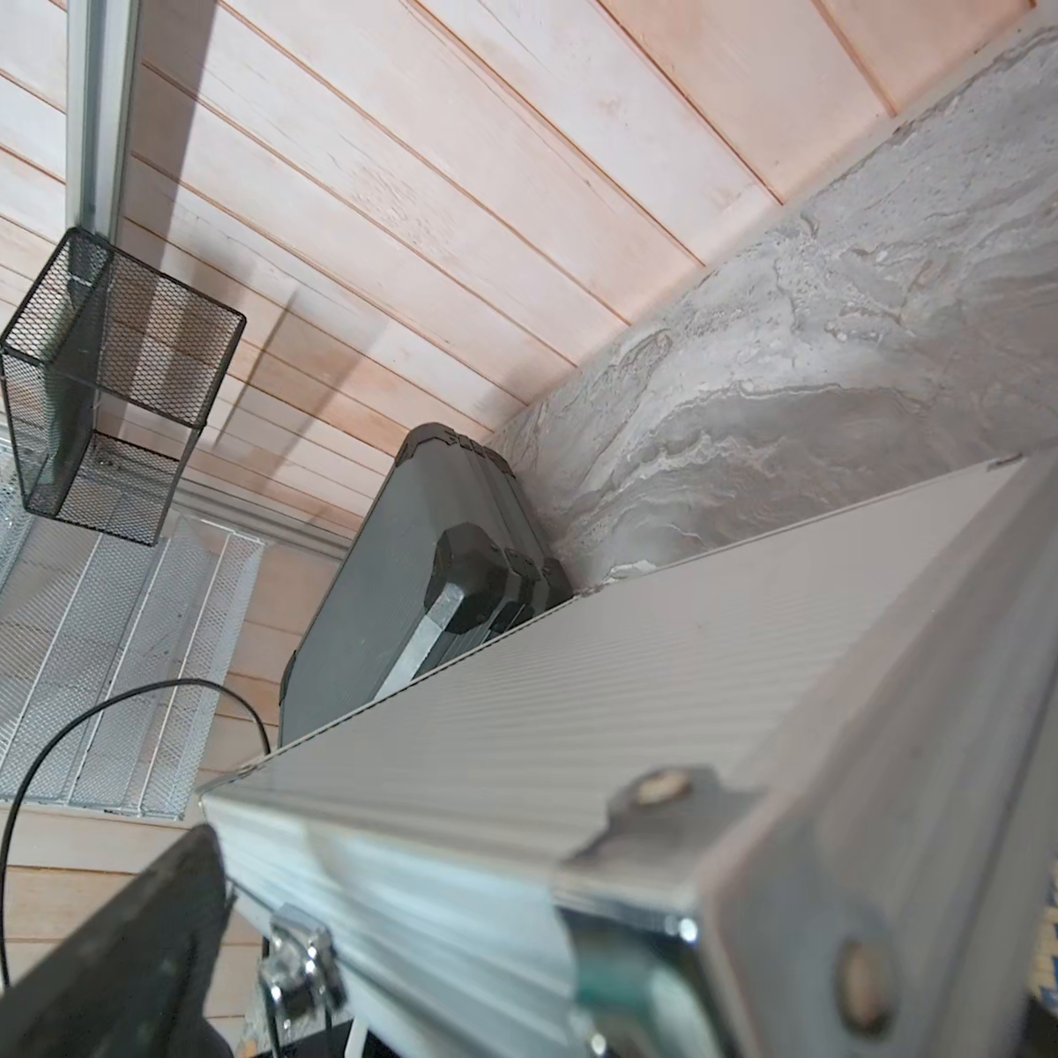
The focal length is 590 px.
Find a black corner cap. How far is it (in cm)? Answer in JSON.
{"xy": [473, 563], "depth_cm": 36.5}
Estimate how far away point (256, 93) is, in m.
0.386
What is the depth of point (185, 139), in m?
0.419
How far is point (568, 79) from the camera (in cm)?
35.8
